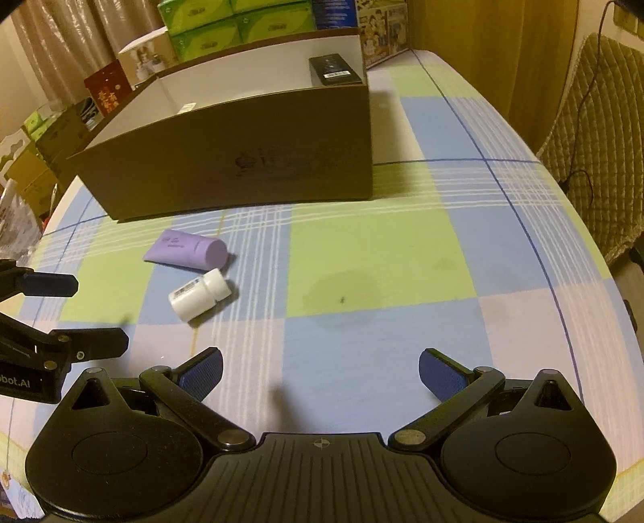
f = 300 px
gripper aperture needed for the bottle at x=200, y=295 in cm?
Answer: 2.7
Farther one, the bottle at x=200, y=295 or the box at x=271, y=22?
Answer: box
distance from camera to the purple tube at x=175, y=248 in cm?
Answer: 25.5
